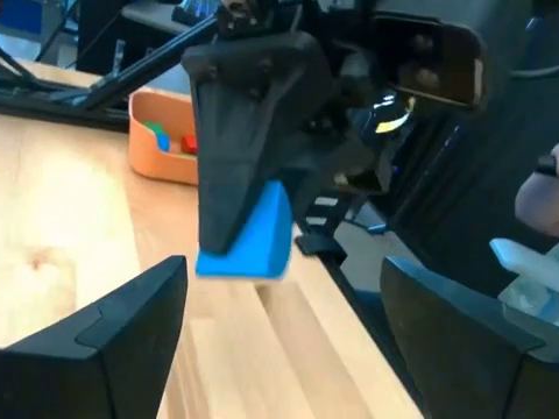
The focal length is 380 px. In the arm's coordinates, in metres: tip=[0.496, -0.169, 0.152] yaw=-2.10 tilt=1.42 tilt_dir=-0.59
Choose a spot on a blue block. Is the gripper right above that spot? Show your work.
Blue block: at (257, 257)
Where the gripper would land: below the picture
Gap right in the picture ≈ -0.003 m
Gap up in the picture ≈ 0.026 m
Picture right, in the arm's axes = (cos(yaw), sin(yaw)) = (cos(-2.10), sin(-2.10)) = (-0.505, -0.863)
Picture up, in the arm's axes = (-sin(yaw), cos(yaw)) = (0.863, -0.505)
Move = gap right · picture right + gap up · picture up = -0.003 · (-0.505, -0.863) + 0.026 · (0.863, -0.505) = (0.024, -0.011) m
Goal = tip + move = (0.496, -0.169) + (0.024, -0.011) = (0.520, -0.180) m
Length of the move = √(0.024² + (-0.011)²) = 0.026 m
Lined up (within 0.02 m)? 0.026 ≥ 0.02, so no
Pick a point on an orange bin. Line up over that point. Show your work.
Orange bin: at (164, 108)
Where the gripper would land: below the picture
Gap right in the picture ≈ -0.093 m
Gap up in the picture ≈ 0.373 m
Picture right, in the arm's axes = (cos(yaw), sin(yaw)) = (cos(-2.10), sin(-2.10)) = (-0.505, -0.863)
Picture up, in the arm's axes = (-sin(yaw), cos(yaw)) = (0.863, -0.505)
Move = gap right · picture right + gap up · picture up = -0.093 · (-0.505, -0.863) + 0.373 · (0.863, -0.505) = (0.369, -0.108) m
Goal = tip + move = (0.496, -0.169) + (0.369, -0.108) = (0.865, -0.277) m
Length of the move = √(0.369² + (-0.108)²) = 0.384 m
Lined up before the move (within 0.02 m)? 0.384 ≥ 0.02, so no
